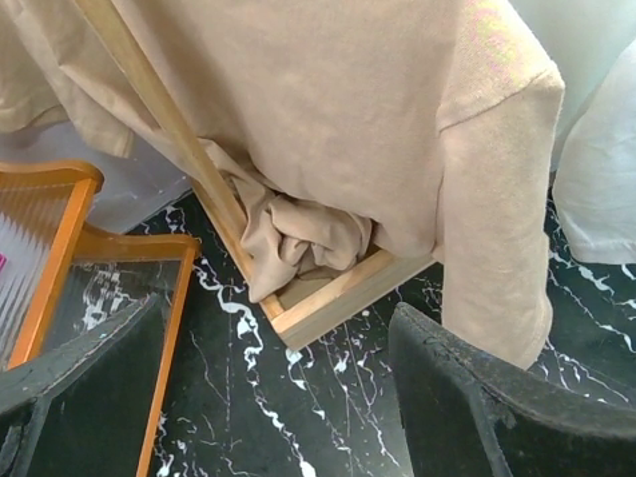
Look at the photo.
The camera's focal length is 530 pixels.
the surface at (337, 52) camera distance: 23 cm.
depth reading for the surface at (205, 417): 49 cm.
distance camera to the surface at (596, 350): 44 cm.
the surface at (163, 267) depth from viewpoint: 58 cm.
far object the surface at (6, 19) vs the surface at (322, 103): The surface at (6, 19).
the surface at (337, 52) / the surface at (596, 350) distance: 35 cm.
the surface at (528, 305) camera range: 28 cm.
